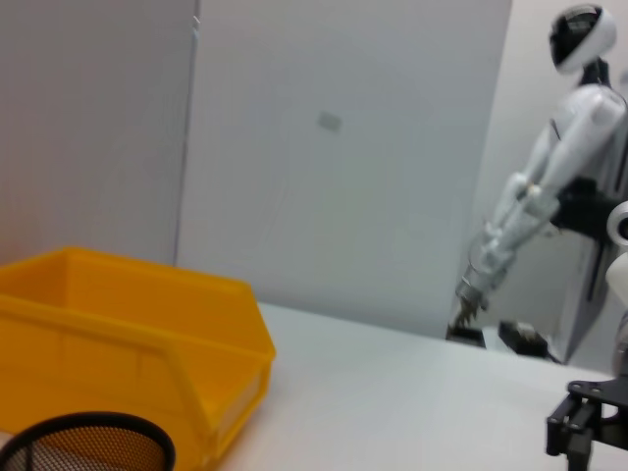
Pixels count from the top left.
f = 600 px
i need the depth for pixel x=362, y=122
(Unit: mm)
793mm

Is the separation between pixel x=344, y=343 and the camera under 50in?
yep

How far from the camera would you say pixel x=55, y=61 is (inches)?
21.5in

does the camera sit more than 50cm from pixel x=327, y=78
yep

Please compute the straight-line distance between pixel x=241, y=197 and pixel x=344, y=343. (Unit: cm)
25.8cm

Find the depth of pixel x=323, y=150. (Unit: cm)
80.9cm

